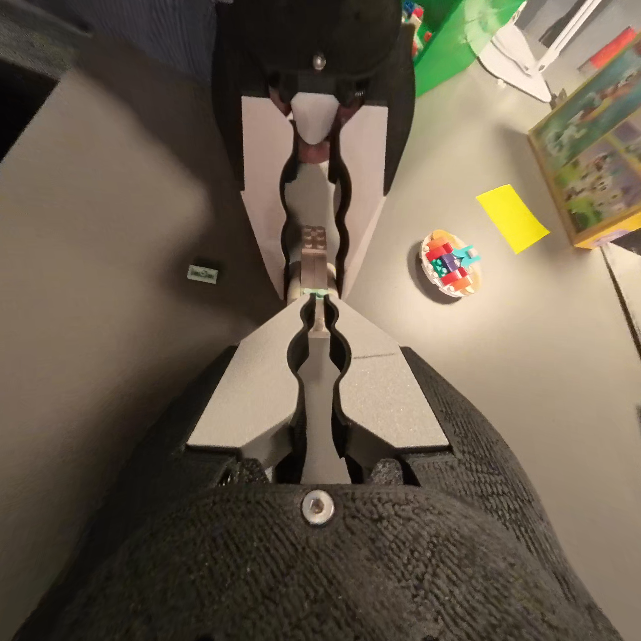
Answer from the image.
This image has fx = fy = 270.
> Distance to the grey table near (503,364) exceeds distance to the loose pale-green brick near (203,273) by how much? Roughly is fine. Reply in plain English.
The gap is 3 inches.
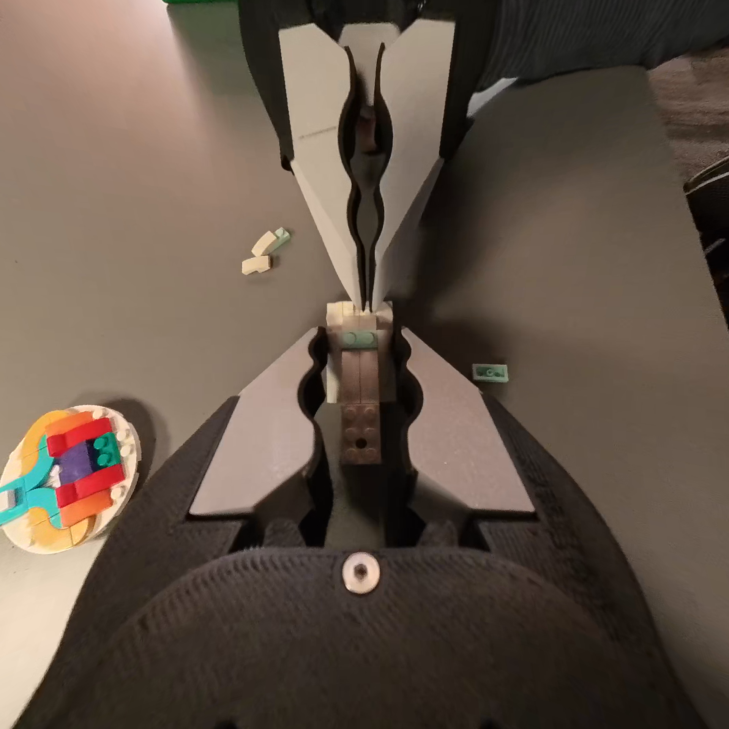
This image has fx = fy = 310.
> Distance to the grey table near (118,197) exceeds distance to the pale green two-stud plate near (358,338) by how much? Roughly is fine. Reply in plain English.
The gap is 3 inches.
